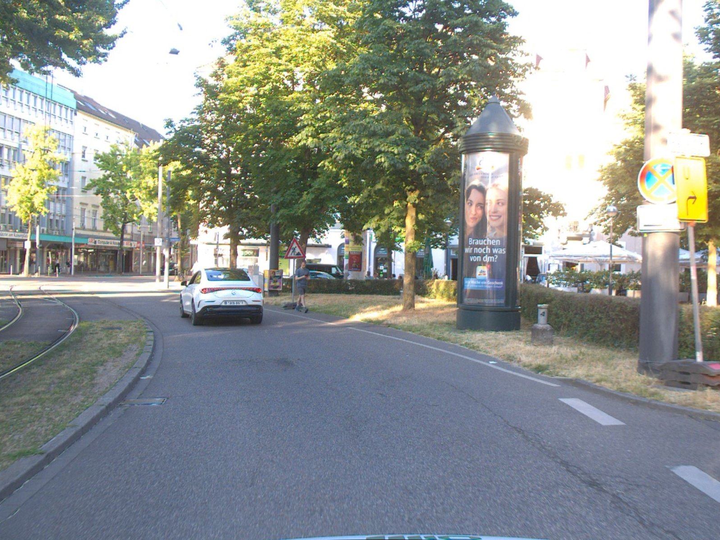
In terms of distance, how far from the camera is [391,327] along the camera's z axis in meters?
18.7

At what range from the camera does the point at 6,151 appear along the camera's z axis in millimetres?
75402

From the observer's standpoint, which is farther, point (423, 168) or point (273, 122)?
point (273, 122)

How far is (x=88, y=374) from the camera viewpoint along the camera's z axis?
10.2m

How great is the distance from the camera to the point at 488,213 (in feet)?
55.1

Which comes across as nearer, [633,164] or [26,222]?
[633,164]

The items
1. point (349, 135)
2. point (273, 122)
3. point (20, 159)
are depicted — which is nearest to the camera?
point (349, 135)

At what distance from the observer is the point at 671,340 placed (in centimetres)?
1140

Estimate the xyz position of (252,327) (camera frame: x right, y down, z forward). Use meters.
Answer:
(-2.76, 1.42, 18.89)

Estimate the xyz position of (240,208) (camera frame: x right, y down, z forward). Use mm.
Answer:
(-6279, -3094, 38642)

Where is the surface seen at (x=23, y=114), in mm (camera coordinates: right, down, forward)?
(-34203, -15117, 75143)

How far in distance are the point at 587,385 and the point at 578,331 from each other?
5625 mm

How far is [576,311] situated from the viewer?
1463 cm

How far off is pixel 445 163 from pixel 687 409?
1285 cm

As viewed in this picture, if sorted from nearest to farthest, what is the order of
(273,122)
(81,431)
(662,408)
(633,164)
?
(81,431) < (662,408) < (633,164) < (273,122)

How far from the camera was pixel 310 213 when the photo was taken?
29.0 meters

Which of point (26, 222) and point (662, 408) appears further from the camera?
point (26, 222)

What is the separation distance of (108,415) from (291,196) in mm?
21708

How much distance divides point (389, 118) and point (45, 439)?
48.8ft

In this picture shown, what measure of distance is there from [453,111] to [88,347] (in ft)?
39.5

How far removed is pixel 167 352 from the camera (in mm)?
13642

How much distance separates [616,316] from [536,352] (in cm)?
191

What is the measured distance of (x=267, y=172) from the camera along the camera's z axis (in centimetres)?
3133
